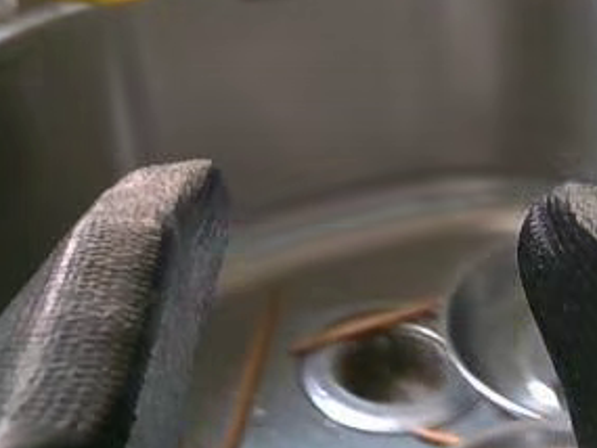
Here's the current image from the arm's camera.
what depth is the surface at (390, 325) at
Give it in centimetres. 53.8 cm
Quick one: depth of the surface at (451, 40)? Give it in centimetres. 57.0 cm
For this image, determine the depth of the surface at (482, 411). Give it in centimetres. 46.5 cm
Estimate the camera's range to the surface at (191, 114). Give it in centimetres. 54.1 cm
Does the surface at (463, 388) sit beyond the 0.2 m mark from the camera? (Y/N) Y
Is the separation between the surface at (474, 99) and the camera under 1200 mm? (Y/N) Y
